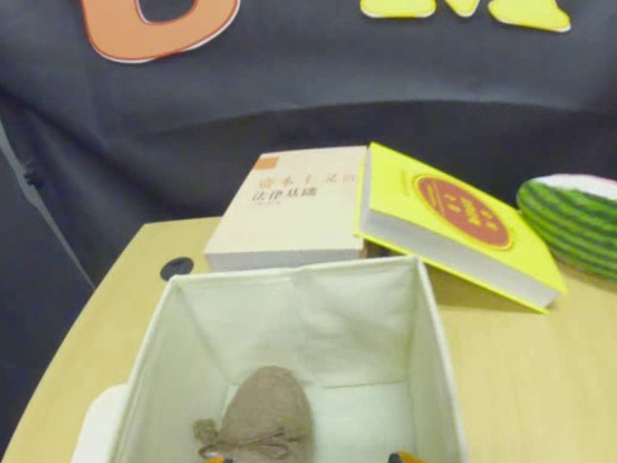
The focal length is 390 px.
**Compared to pixel <256, 308>, how much farther from the lens is pixel <33, 221> (centimeters)? No need to be exact. Number only.**
45

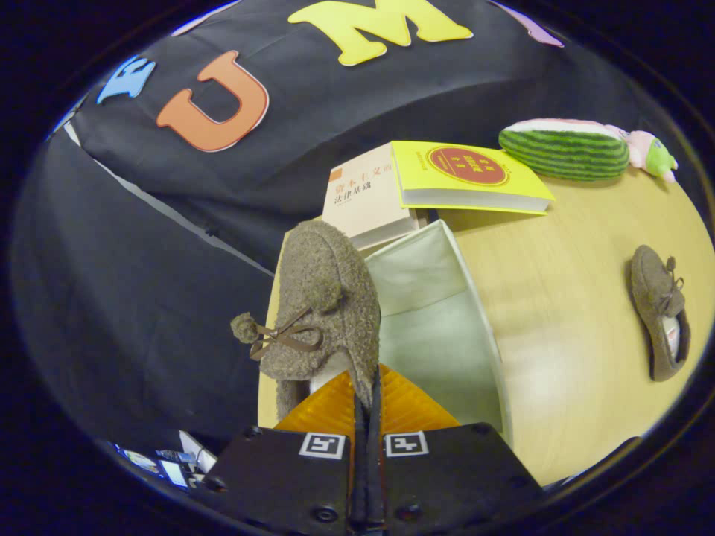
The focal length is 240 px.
**Compared to the beige book at <361, 197>, how much farther from the lens is pixel <215, 186> (centimeters)? No need to be exact. Number only.**
25

